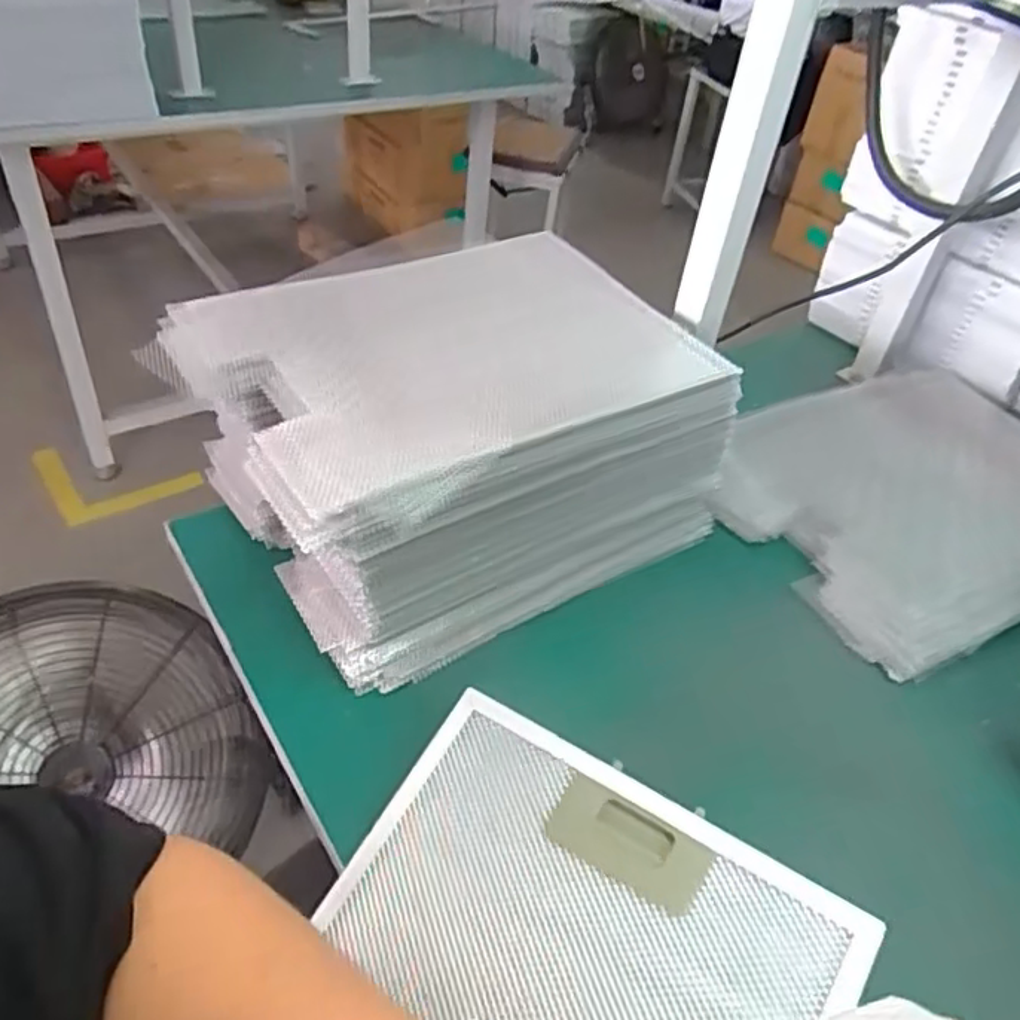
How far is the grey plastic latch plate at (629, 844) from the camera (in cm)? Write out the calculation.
Endpoints: (557, 803), (700, 888)
Real span ≈ 9.2 cm
Span in the image = √((700 - 557)² + (888 - 803)²) = 166 px
Focal length ≈ 830 px
Distance from the camera = focal length · real span / span in the image = 830 · 9.2 / 166 = 46.0 cm
